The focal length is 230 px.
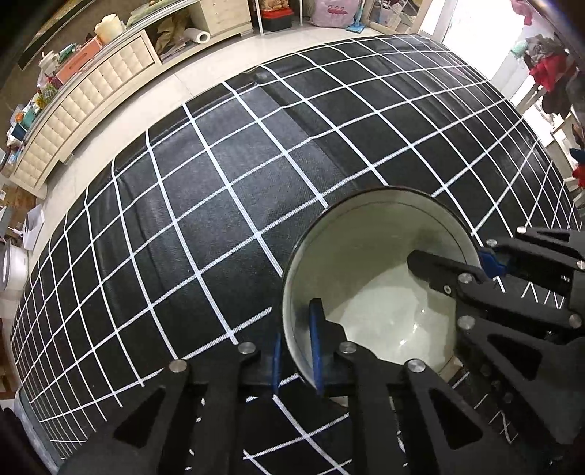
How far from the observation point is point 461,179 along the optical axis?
15.8 cm

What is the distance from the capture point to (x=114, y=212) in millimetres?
161

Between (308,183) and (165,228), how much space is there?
0.117 m

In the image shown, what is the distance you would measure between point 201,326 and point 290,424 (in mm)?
94

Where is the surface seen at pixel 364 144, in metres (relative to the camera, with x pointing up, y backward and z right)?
(0.084, -0.166, 0.057)

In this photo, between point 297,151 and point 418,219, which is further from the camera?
point 297,151

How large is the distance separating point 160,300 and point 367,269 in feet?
0.484

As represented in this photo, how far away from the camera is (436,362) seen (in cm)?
10.0

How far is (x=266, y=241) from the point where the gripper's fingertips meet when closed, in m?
0.047

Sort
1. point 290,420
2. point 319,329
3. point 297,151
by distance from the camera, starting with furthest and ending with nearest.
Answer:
point 297,151 > point 290,420 > point 319,329

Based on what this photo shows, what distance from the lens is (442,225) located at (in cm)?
9.8

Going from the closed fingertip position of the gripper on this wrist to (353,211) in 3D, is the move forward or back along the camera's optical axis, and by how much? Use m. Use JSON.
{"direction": "back", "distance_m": 0.029}

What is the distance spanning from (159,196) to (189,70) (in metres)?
1.207

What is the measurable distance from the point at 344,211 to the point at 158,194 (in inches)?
6.13

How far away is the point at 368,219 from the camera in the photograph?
10.8 cm

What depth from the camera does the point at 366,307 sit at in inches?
5.06

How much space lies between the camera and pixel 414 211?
10.1cm

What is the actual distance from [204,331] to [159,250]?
7.2 centimetres

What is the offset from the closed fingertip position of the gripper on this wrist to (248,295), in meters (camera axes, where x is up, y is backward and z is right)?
(0.002, -0.012, -0.031)

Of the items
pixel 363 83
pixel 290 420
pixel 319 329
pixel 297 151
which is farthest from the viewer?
pixel 363 83

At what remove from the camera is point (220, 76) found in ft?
2.596

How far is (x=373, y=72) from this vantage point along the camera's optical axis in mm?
192

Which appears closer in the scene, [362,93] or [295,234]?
[295,234]

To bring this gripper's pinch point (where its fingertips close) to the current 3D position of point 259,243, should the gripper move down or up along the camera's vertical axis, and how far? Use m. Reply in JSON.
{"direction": "up", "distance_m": 0.036}

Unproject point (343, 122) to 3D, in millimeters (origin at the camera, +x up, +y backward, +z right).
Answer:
(108, -172, 42)

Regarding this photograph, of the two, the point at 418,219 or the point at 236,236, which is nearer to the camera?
the point at 418,219

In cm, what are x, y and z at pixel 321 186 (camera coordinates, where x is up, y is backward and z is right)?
(4.3, -15.8, 1.8)
